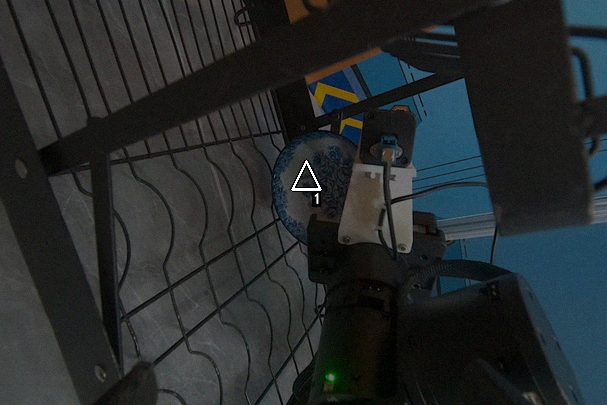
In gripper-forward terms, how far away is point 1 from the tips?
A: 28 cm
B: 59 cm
A
